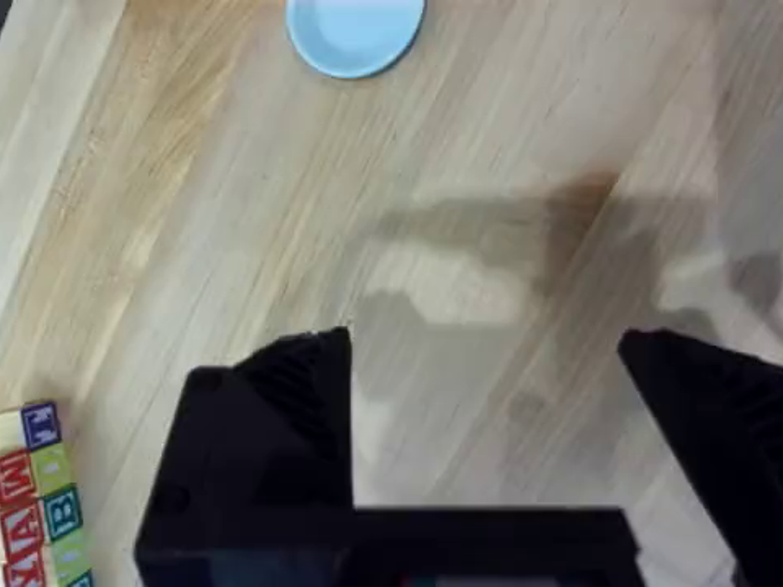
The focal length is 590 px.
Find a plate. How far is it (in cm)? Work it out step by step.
Position in the image: (356, 30)
Edges: (291, 39), (413, 39)
Span in the image = 413 - 291 = 122 px
Physical span ~ 7.1 cm
Distance = focal length * physical span / span in the image = 590 * 7.1 / 122 = 34.3 cm
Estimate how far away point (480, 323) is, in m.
0.329
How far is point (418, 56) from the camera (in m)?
0.331
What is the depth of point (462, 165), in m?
0.327
